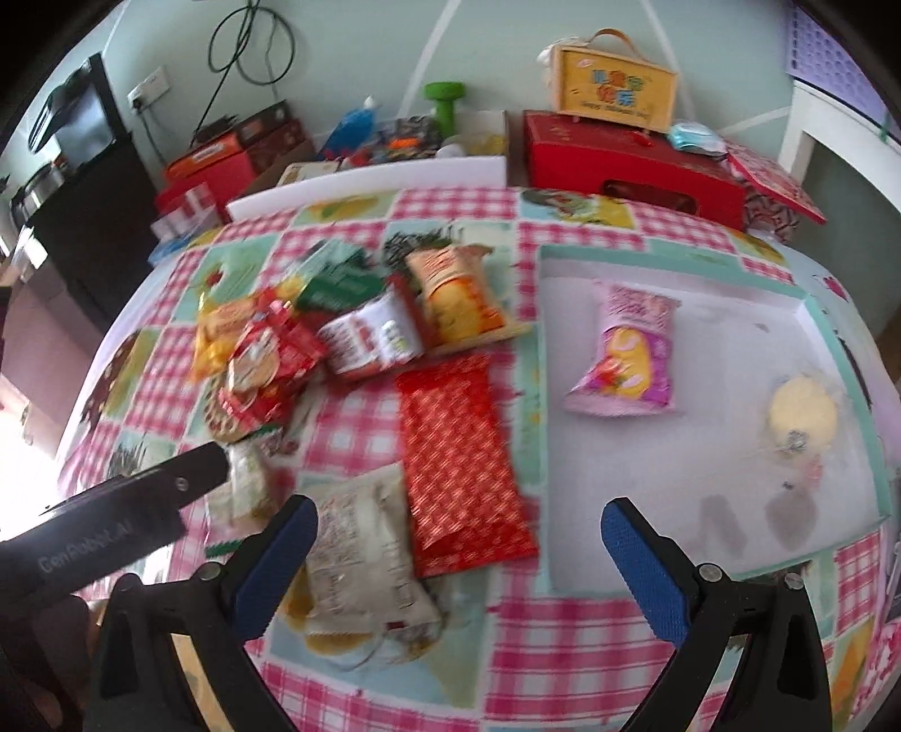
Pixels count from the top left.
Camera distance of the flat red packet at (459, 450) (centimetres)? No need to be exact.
Estimated at 18 centimetres.

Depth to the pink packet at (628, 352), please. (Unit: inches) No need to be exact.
That's 7 inches.

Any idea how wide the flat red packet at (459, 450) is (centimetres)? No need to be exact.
Roughly 6 centimetres.

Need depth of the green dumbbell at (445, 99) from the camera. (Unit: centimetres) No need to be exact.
About 44 centimetres.

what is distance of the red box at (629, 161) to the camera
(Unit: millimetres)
Looks like 336 millimetres.

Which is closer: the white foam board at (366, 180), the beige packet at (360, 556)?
It looks like the beige packet is nearer.

